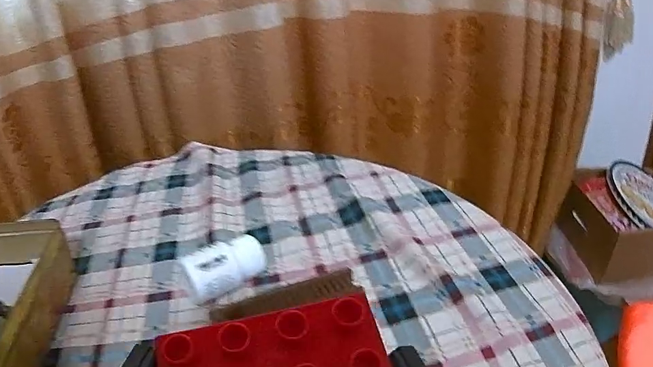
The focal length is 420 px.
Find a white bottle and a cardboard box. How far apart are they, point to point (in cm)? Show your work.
White bottle: at (215, 269), depth ≈ 27.4 cm
Cardboard box: at (613, 254), depth ≈ 64.3 cm
Difference across the image ≈ 73.3 cm
Depth difference = 64.3 - 27.4 = 36.9 cm
Straight-line distance = √(difference across the image² + depth difference²) = √(73.3² + 36.9²) = 82.1 cm
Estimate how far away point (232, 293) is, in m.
0.298
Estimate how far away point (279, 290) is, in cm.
27.5
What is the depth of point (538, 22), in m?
0.518
